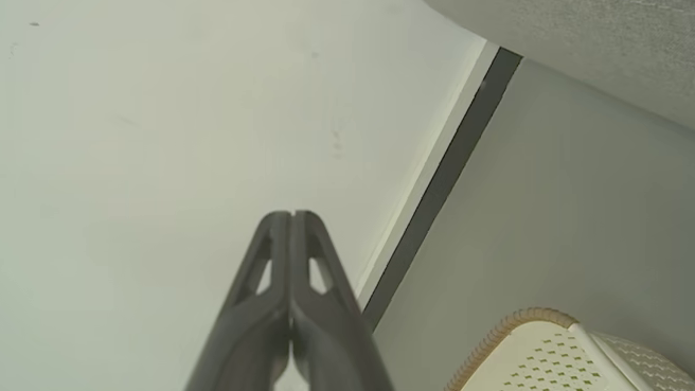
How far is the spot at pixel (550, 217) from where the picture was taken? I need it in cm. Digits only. 64.1
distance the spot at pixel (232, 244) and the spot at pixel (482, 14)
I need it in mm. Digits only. 502
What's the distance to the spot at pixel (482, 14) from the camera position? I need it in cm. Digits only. 36.5
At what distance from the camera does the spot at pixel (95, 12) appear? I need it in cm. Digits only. 54.9
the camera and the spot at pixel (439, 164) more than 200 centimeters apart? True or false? false
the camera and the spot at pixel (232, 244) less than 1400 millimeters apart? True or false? true
